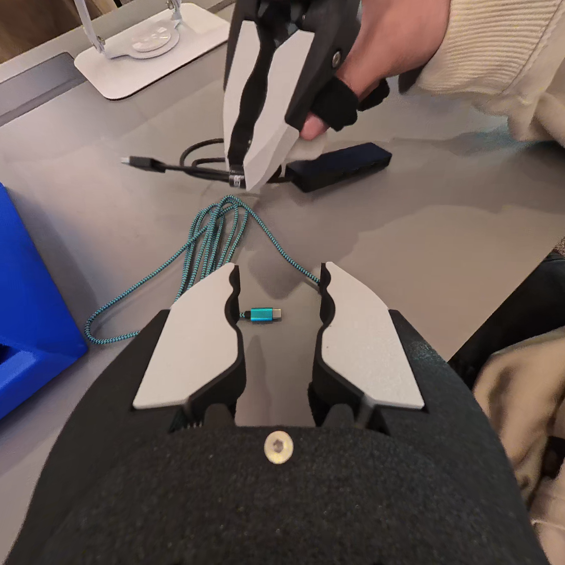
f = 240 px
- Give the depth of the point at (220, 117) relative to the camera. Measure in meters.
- 0.295 m
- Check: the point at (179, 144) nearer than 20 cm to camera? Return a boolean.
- false
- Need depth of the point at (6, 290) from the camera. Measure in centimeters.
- 15.7 cm
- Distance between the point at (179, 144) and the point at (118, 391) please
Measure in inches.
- 12.0 in
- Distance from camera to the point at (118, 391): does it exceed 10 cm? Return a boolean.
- false
